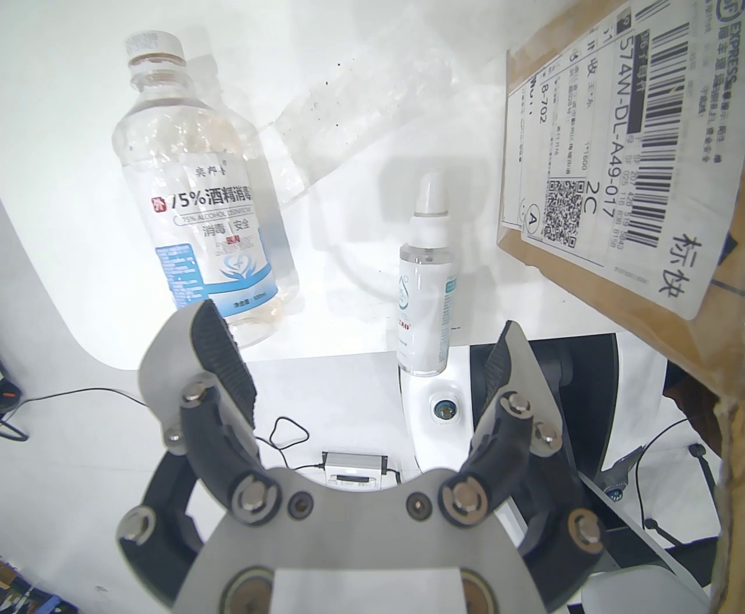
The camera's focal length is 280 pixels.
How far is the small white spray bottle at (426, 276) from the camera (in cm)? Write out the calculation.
Physical size ≈ 13.7 cm
Edge pixels: (424, 376), (430, 173)
Size in the image = √((430 − 424)² + (376 − 173)²) = 203 px
Distance = focal length × physical size ÷ size in the image = 280 × 13.7 ÷ 203 = 18.9 cm
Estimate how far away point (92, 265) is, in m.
0.227
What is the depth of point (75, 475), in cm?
143.0
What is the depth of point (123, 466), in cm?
134.5
